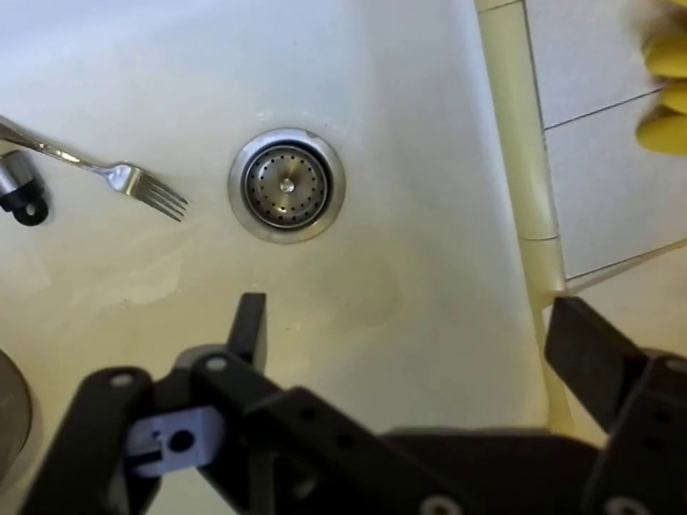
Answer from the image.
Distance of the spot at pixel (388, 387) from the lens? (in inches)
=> Around 22.9 in.
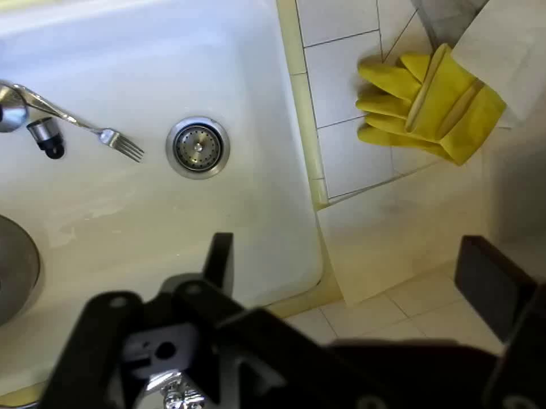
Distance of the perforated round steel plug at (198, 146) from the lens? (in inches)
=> Around 28.7 in.
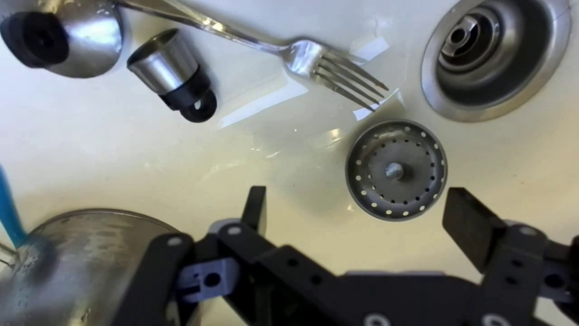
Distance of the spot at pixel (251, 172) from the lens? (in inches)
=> Around 11.9 in.
